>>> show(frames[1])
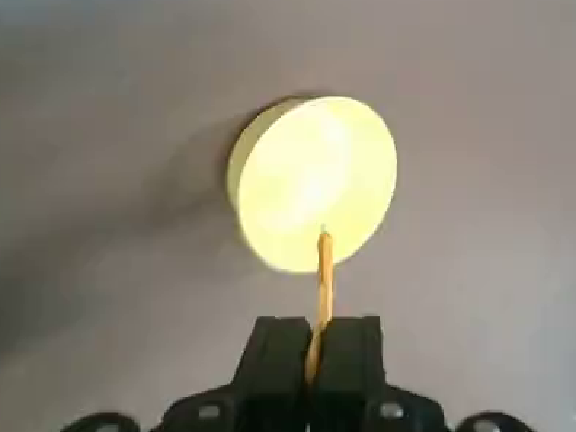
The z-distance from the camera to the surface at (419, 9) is 0.404 meters.
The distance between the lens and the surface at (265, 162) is 0.383 meters.
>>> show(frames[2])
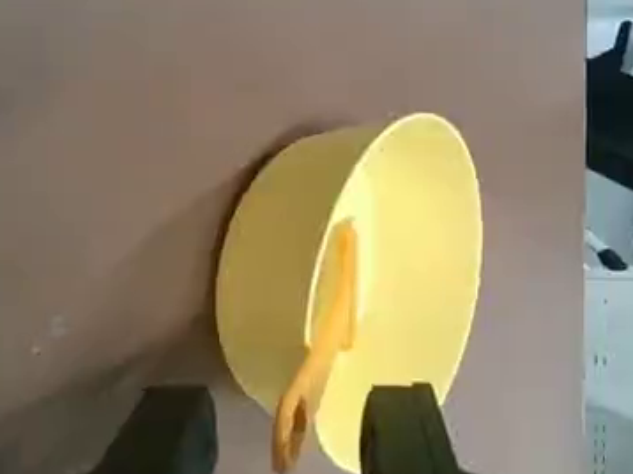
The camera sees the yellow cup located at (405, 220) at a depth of 0.272 meters.
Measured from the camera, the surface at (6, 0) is 0.147 meters away.
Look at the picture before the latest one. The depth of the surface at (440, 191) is 0.486 meters.
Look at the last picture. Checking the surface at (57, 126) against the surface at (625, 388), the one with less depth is the surface at (57, 126).
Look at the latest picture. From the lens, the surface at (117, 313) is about 0.186 meters away.
